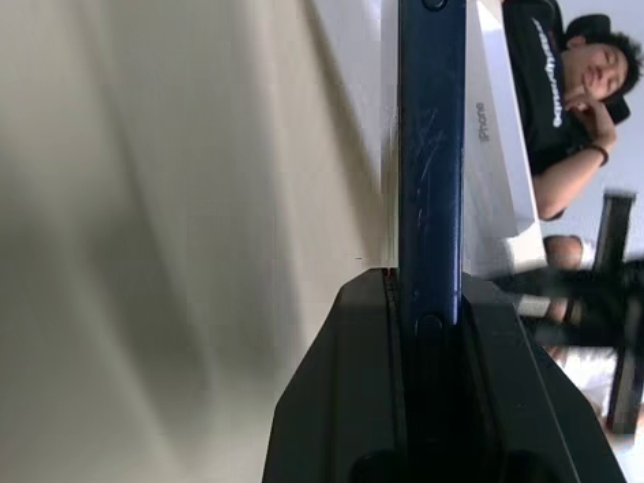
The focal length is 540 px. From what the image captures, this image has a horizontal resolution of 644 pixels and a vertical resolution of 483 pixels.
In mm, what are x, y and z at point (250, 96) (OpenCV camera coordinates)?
(-21, -44, 164)

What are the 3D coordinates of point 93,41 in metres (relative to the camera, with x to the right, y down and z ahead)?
(-0.049, -0.043, 0.119)

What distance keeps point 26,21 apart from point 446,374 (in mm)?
101

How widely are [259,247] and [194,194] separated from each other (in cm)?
2.7

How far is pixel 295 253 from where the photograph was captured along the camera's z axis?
0.569 ft

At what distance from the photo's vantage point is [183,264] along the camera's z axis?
0.131 meters

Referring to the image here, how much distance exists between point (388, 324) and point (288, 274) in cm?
9.6

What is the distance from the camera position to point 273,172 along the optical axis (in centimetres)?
16.9

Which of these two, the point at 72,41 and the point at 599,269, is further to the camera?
the point at 599,269

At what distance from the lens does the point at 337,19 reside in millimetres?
217

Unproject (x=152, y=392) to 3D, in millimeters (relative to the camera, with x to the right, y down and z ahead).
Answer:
(-36, 32, 118)

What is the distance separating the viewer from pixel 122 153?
0.121 meters

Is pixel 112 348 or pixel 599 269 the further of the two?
pixel 599 269

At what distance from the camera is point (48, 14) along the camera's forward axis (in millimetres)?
110

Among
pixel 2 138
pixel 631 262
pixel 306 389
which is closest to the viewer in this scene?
pixel 306 389

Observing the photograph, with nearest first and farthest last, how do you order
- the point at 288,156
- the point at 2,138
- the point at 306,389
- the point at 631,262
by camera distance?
the point at 306,389 → the point at 2,138 → the point at 288,156 → the point at 631,262

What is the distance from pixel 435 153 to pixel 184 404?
0.087 meters

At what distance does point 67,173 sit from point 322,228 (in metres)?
0.098

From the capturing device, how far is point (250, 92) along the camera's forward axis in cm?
16.4

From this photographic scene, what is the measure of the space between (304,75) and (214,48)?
0.155 feet

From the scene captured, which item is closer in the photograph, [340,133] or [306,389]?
[306,389]

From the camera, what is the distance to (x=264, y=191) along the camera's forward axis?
16.3 cm

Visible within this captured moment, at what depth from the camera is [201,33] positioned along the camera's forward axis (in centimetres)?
14.9
